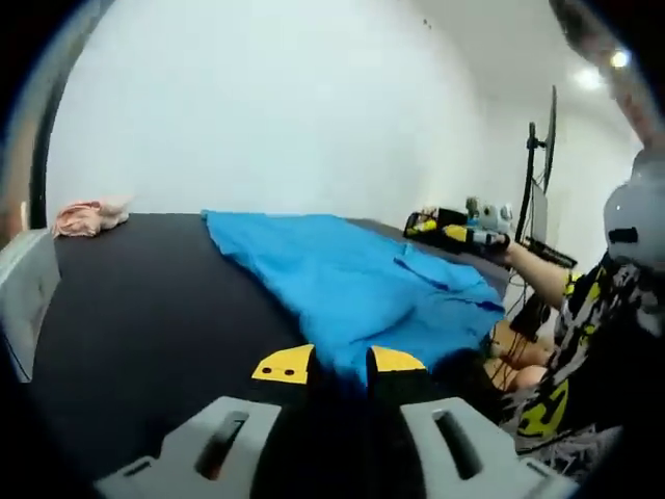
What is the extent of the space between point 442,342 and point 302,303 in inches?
5.47

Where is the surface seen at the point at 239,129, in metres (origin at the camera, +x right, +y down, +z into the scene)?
(-0.298, -0.373, 0.555)

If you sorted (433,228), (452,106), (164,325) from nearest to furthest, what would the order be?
(164,325) → (433,228) → (452,106)

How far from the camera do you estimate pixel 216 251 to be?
1.043ft

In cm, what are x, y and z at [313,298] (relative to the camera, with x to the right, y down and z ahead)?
(-2.3, 4.9, 22.0)

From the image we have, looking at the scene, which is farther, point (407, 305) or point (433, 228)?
point (433, 228)

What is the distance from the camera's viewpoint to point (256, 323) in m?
0.177

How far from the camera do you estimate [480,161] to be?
191.8 cm

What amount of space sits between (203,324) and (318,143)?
754 mm

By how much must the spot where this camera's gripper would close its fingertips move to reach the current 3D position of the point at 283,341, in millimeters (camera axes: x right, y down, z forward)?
(-40, 23, 39)

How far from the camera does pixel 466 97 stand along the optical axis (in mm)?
1390

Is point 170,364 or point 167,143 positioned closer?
point 170,364

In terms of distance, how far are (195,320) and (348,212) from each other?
0.856 meters

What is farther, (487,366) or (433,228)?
(487,366)

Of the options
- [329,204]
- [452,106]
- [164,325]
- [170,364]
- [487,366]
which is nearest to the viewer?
[170,364]

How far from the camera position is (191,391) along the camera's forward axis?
91 millimetres

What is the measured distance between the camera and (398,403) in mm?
58

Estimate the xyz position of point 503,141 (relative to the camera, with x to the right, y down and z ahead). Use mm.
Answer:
(1838, -1197, 1669)

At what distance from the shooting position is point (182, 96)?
1.286 feet

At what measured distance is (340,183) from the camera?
87.7 centimetres

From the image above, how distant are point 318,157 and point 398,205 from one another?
592mm

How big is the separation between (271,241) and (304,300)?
0.739 feet

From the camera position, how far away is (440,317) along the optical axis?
233 millimetres

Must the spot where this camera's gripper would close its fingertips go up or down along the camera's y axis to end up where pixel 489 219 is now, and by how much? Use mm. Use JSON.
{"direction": "up", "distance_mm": 125}

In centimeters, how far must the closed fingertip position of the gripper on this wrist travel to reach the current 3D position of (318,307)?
8.3

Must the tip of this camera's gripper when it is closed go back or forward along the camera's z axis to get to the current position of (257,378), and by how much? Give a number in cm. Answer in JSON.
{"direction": "back", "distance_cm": 5.3}

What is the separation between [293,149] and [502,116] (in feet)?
8.080
